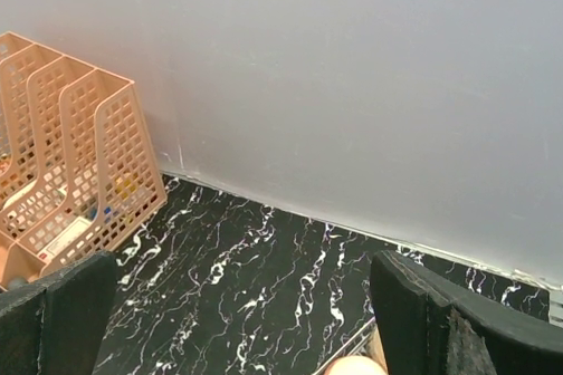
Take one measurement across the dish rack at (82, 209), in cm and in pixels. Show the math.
Actual size ≈ 39.8 cm
Edge pixels: (1, 288), (94, 65)
Size in the image = √((94 - 1)² + (288 - 65)²) = 242 px
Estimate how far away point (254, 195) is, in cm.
88.5
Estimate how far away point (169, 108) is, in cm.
83.6
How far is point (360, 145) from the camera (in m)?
0.719
